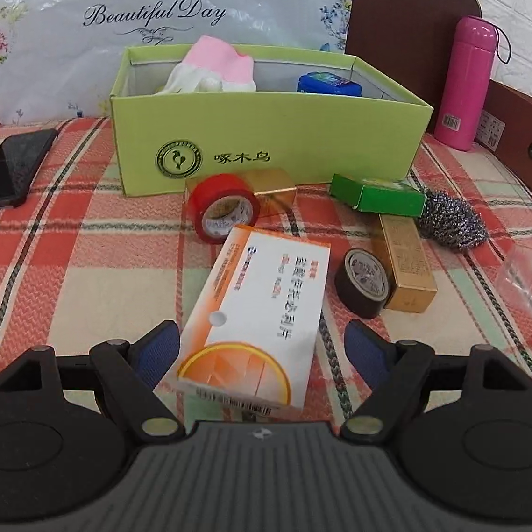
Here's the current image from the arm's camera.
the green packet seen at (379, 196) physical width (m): 0.024
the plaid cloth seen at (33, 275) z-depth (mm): 198
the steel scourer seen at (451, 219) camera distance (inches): 10.0
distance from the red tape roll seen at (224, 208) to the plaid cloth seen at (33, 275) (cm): 14.1
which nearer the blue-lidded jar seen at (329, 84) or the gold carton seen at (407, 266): gold carton
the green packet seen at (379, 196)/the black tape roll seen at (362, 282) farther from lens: green packet
